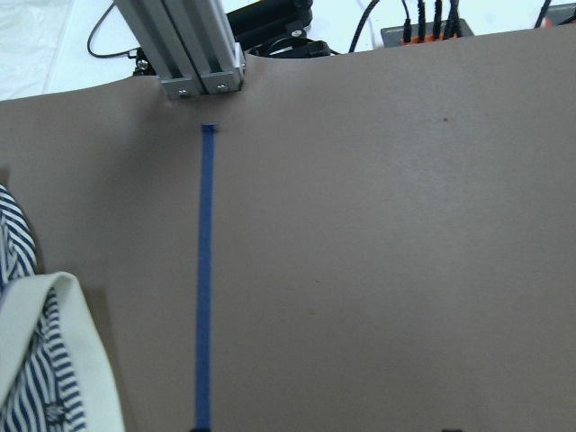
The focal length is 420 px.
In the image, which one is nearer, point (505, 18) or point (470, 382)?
point (470, 382)

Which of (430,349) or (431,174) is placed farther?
(431,174)

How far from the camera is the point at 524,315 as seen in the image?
0.837 ft

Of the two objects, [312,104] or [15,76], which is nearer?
[312,104]

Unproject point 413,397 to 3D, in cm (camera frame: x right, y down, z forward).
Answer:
(7.3, 10.8, 24.5)

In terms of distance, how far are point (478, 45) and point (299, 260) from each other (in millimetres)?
232

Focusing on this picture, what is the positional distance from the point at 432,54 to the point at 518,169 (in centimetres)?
12.0

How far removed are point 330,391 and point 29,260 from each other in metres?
0.239

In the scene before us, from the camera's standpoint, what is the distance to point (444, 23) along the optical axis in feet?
1.439

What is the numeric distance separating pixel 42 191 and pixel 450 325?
32.5 centimetres

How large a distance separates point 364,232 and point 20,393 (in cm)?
25.5

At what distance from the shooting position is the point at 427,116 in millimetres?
320

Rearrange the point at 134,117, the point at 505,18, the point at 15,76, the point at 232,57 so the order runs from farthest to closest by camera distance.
the point at 15,76 > the point at 505,18 > the point at 134,117 > the point at 232,57

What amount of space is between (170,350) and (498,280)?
0.218 m

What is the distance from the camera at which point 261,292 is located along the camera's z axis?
0.283m

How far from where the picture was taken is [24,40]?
0.579 m

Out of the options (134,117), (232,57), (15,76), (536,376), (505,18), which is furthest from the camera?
(15,76)

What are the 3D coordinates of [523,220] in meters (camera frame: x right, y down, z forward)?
(0.157, 0.004, 0.279)

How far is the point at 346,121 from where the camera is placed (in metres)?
0.328

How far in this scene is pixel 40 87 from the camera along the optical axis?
0.541 metres

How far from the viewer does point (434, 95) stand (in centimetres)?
32.7

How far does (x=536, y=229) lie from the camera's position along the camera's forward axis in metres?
0.275

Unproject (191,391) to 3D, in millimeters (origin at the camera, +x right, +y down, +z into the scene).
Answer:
(-62, 112, 264)
